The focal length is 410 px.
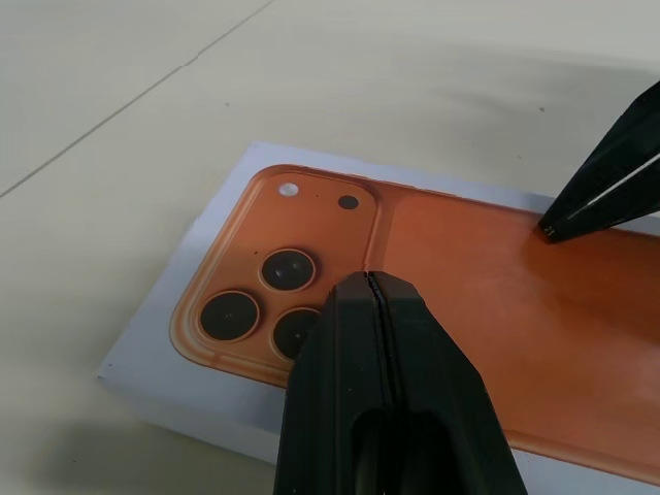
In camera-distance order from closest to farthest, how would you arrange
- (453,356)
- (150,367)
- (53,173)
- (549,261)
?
(453,356) < (150,367) < (549,261) < (53,173)

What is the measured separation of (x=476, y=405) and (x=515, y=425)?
1.31 inches

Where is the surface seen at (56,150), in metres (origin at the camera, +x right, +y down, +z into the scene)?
(-0.117, -0.041, 0.169)

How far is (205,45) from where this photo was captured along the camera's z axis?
0.234 metres

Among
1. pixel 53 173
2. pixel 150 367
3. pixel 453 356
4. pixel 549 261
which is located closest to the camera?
pixel 453 356

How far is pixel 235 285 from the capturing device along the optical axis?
4.18 inches

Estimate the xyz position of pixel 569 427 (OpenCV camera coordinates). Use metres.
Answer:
(0.051, 0.039, 0.086)

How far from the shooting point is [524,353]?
9.8 centimetres

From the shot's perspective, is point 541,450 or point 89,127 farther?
point 89,127

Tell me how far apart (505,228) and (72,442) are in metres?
0.131

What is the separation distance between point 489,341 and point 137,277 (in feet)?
0.350

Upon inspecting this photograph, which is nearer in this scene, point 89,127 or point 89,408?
point 89,408

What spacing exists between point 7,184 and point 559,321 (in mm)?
197

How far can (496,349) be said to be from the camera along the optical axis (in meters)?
0.099

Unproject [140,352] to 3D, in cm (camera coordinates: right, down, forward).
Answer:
(-4.4, 2.4, 9.2)

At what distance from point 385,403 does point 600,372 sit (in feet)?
0.219

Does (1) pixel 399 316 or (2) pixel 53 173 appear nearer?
(1) pixel 399 316

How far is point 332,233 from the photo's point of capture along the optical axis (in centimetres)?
12.0

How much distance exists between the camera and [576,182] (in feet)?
0.371

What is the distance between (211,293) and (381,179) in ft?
0.216

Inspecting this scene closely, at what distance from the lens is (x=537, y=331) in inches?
4.03

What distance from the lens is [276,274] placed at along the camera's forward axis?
0.109m

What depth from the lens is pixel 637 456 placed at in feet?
0.272
